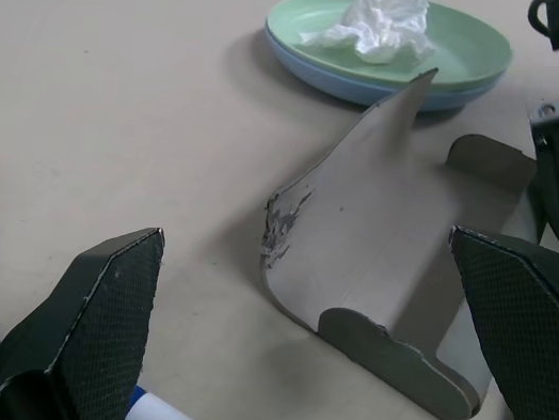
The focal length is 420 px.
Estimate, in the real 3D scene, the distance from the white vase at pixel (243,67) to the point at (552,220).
I can't spot any white vase.

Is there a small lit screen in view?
no

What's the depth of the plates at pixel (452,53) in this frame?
approximately 33.6 centimetres

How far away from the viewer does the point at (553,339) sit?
approximately 6.6 centimetres

